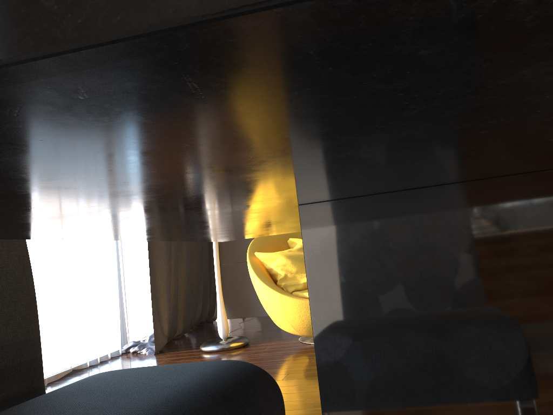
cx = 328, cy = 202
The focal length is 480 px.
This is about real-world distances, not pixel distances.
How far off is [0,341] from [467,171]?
0.84 m

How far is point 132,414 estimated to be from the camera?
58cm

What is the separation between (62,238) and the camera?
66cm

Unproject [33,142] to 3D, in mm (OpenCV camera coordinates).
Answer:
(-134, -27, 216)

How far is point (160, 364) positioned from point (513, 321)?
351 cm

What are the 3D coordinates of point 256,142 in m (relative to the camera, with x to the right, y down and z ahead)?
(-0.04, -0.03, 0.26)

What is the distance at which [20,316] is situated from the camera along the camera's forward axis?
88cm

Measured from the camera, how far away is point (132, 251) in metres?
4.61

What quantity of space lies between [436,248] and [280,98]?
1.32 feet

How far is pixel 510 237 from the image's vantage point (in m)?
0.55

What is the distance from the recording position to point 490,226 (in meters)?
0.55

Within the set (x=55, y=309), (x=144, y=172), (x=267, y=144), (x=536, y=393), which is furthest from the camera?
(x=55, y=309)

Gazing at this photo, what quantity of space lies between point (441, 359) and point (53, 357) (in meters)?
3.58

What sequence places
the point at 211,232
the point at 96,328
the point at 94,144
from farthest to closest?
the point at 96,328
the point at 211,232
the point at 94,144

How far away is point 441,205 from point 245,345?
362 centimetres

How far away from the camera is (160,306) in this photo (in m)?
4.26

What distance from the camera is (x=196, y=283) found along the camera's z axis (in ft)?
17.4

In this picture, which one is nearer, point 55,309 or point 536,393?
point 536,393

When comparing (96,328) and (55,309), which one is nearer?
(55,309)

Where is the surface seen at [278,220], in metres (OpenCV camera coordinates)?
(-0.08, 0.03, 0.79)

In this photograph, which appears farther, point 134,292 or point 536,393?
point 134,292

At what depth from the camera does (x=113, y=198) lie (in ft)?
1.27

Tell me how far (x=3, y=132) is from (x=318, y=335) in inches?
17.4
